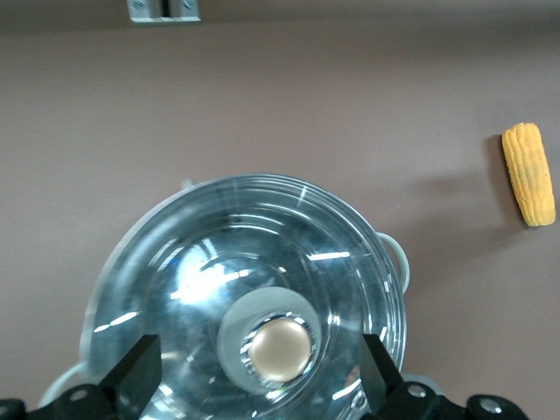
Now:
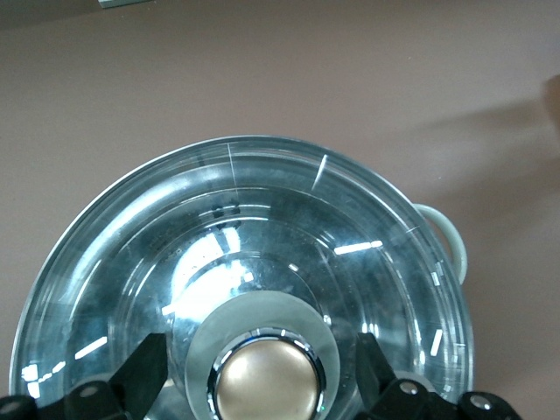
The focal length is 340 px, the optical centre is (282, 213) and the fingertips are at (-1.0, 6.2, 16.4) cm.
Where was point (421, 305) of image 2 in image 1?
[374, 306]
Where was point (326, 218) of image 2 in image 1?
[307, 231]
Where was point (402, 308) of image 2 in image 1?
[359, 305]
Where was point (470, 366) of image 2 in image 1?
[402, 355]
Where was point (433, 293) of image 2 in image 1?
[384, 298]
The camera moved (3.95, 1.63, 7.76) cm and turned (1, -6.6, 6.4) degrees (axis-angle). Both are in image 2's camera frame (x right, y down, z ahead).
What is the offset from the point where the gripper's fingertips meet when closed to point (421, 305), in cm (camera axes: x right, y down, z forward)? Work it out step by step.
Same point in image 1: (374, 306)
Lens distortion: small, but the point shifts too little to triangulate reliably
Estimated depth ~ 19.0 cm
Right of the camera = (x - centre x) * depth / focal length = (421 - 282) * 19.0 / 340 = 7.8 cm
Down from the camera = (y - centre y) * depth / focal length = (305 - 213) * 19.0 / 340 = 5.1 cm
Offset = (right, down, depth) - fingertips = (7.8, 5.1, 19.0) - (-1.0, 6.2, 16.4) = (8.8, -1.1, 2.6) cm
Would the fingertips close on that exact spot? no
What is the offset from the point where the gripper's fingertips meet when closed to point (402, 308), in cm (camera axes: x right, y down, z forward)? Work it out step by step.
Same point in image 1: (359, 305)
Lens distortion: small, but the point shifts too little to triangulate reliably
Estimated depth ~ 19.4 cm
Right of the camera = (x - centre x) * depth / focal length = (402 - 282) * 19.4 / 340 = 6.8 cm
Down from the camera = (y - centre y) * depth / focal length = (308 - 213) * 19.4 / 340 = 5.4 cm
Offset = (right, down, depth) - fingertips = (6.8, 5.4, 19.4) - (-1.0, 6.2, 16.4) = (7.8, -0.8, 3.0) cm
Would the fingertips close on that exact spot? no
